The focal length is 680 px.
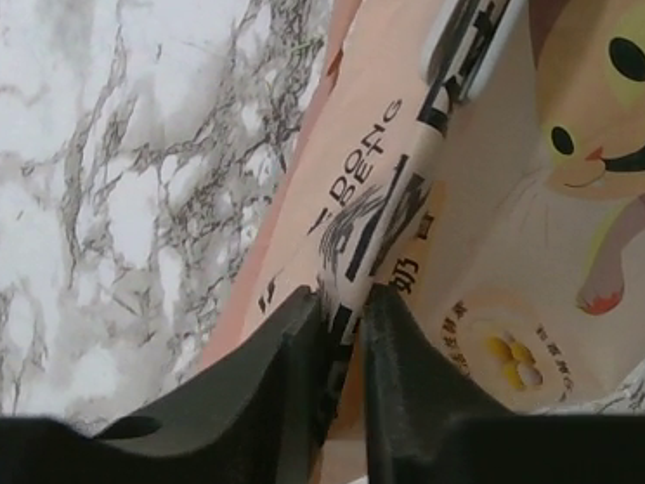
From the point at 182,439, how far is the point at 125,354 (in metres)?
0.35

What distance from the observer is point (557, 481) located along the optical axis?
0.102 feet

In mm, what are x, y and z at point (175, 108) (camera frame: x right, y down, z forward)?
(-78, -71, 368)

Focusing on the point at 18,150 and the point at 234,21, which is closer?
the point at 234,21

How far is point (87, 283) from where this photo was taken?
0.42 m

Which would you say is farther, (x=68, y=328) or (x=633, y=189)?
(x=68, y=328)

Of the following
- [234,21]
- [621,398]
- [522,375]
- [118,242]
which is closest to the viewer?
[522,375]

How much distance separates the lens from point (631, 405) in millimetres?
259

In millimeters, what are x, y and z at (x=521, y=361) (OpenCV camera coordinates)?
(50, 30, 168)

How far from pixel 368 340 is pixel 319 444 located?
2.9 cm

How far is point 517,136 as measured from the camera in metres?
0.16

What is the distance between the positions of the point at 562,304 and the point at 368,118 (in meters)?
0.07

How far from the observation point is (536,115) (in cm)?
15.7

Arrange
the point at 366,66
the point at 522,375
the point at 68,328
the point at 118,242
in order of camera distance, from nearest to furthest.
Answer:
1. the point at 522,375
2. the point at 366,66
3. the point at 118,242
4. the point at 68,328

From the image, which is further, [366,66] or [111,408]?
[111,408]

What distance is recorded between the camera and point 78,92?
1.334 feet

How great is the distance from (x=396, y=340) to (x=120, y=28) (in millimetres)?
332

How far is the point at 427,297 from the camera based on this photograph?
154 mm

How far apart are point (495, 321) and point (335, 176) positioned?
0.05 meters

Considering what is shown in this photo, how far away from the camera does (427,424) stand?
0.245 ft

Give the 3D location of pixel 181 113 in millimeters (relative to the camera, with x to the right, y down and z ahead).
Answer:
(-75, -68, 367)

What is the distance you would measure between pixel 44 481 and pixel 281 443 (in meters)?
0.06

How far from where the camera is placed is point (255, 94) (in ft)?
1.12
